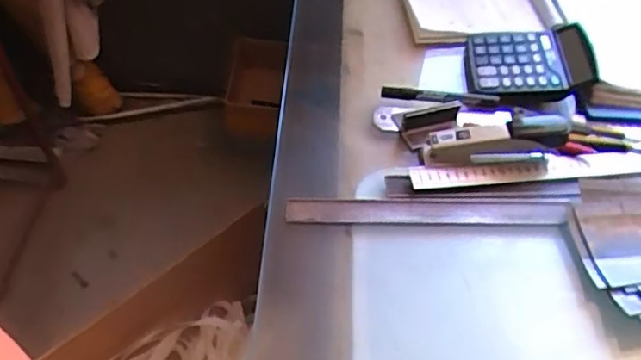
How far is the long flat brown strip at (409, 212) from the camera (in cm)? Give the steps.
Opposite edges: (284, 210), (567, 210)
Actual span ≈ 29.1 cm
Span in pixels = 567 − 284 = 283 px
Focal length ≈ 580 px
Distance = focal length × actual span ÷ span in pixels = 580 × 29.1 ÷ 283 = 59.6 cm
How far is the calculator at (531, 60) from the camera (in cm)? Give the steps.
Opposite edges: (465, 72), (595, 57)
Actual span ≈ 17.4 cm
Span in pixels = √((595 − 465)² + (72 − 57)²) = 131 px
Distance = focal length × actual span ÷ span in pixels = 580 × 17.4 ÷ 131 = 77.0 cm
